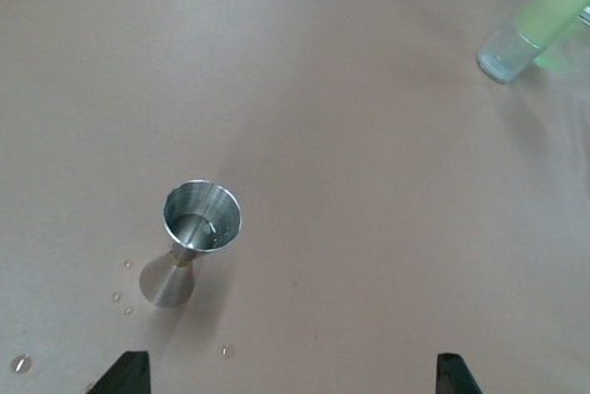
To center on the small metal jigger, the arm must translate left.
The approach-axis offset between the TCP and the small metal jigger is 149 mm.
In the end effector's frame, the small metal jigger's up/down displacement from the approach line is 28 mm up.
